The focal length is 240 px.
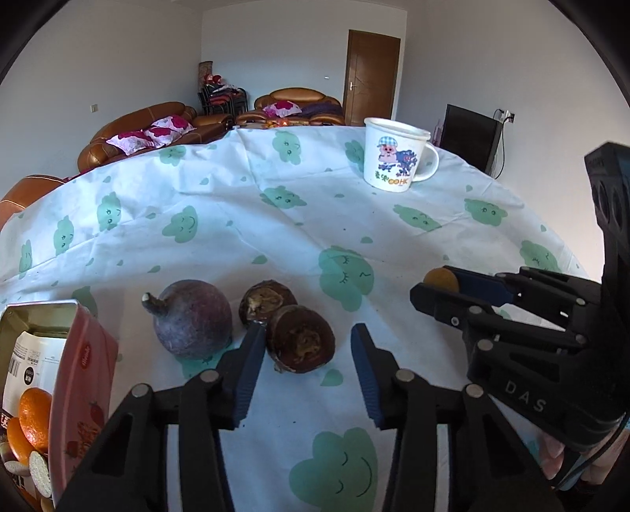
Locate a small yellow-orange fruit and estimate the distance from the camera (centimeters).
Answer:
(441, 278), 13.5 centimeters

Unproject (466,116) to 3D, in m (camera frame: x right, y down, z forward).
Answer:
(1.136, -1.096, 1.187)

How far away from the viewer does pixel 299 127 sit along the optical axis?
0.354m

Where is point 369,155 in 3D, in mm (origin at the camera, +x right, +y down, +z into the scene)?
(87, -162, 310)

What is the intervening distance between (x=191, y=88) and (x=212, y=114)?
69.8 cm

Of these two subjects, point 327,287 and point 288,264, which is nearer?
point 327,287

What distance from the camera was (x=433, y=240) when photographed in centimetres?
24.2

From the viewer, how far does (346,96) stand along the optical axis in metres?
3.301

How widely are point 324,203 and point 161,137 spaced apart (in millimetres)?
2606

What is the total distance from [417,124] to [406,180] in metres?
3.296

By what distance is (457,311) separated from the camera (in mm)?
109

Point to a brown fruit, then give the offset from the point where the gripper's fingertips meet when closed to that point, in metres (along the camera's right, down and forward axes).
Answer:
(301, 344), offset (-0.003, 0.004, -0.008)

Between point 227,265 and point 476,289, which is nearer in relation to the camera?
point 476,289

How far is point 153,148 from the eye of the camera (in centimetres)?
174.1

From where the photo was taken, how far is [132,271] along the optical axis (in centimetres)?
18.4

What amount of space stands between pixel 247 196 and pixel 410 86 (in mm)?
3946

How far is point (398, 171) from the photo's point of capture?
11.80 inches

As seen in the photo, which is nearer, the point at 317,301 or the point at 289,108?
the point at 317,301

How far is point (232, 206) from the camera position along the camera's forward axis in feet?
0.820

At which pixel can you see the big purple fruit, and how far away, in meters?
[193, 318], 0.113 meters

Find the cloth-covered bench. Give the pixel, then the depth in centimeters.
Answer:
(276, 221), 23.1 centimeters
